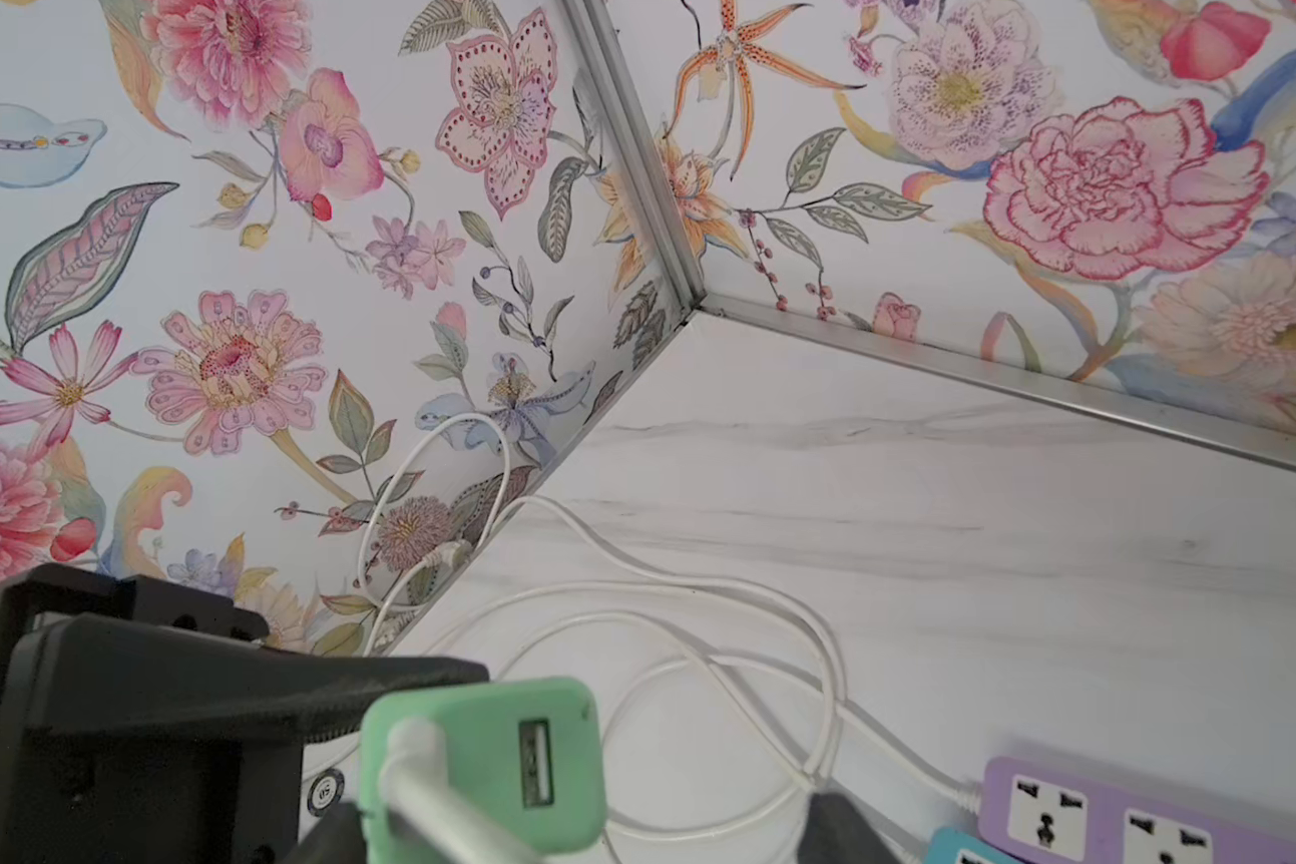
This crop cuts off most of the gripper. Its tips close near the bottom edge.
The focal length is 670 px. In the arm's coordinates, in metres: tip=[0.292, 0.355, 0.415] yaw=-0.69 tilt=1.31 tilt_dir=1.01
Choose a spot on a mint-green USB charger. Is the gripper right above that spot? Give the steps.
Mint-green USB charger: pixel (510, 776)
Going straight down, the gripper lands at: (577, 849)
Offset right in the picture ~ -0.010 m
Offset up in the picture ~ 0.011 m
Picture right, in the arm's axes = (cos(yaw), sin(yaw)) = (cos(-0.69), sin(-0.69)) = (0.771, -0.637)
Picture up, in the arm's axes = (-sin(yaw), cos(yaw)) = (0.637, 0.771)
Move = offset right * picture right + offset up * picture up = -0.010 * (0.771, -0.637) + 0.011 * (0.637, 0.771) = (-0.001, 0.015) m
Target = tip + move = (0.292, 0.355) + (-0.001, 0.015) = (0.291, 0.370) m
Length of the move = sqrt((-0.001)**2 + 0.015**2) = 0.015 m
Lined up (within 0.02 m)? 0.015 < 0.02, so yes
